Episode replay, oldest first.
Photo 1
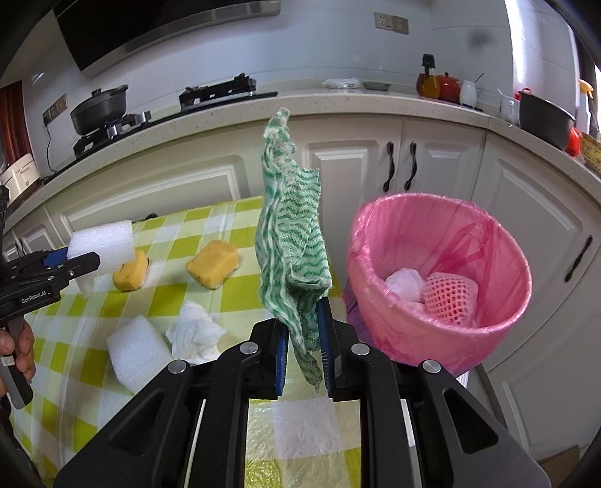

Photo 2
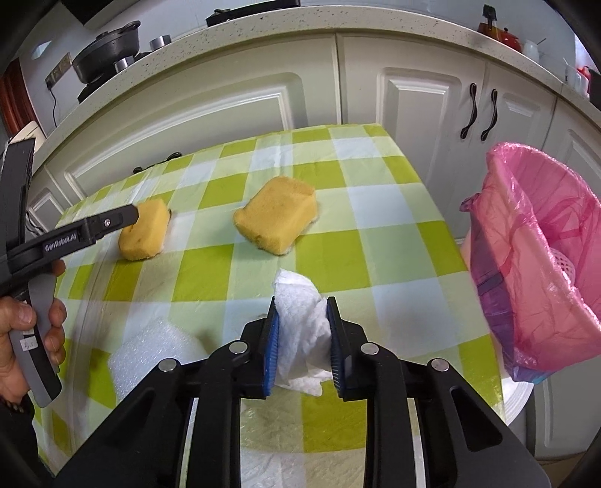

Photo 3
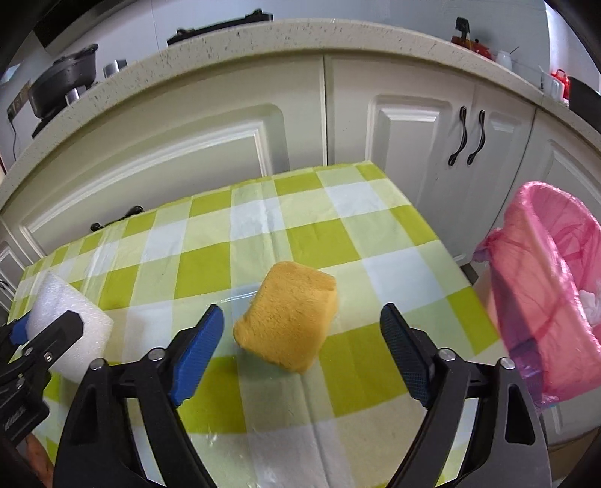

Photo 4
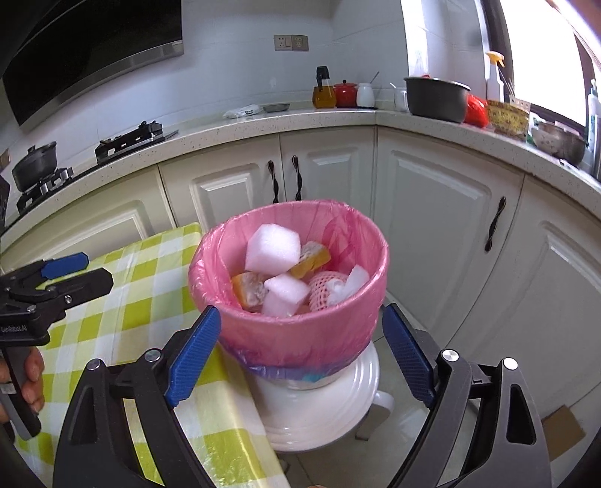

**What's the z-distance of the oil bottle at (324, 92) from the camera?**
0.750 m.

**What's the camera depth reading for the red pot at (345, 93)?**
0.796 m.

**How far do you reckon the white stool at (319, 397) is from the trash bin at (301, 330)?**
0.202 m.

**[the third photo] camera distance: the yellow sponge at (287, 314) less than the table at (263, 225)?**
Yes.

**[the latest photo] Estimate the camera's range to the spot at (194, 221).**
0.529 m.

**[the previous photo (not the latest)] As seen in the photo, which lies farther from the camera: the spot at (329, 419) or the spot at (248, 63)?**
The spot at (248, 63).

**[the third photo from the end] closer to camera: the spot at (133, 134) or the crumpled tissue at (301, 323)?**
The crumpled tissue at (301, 323).

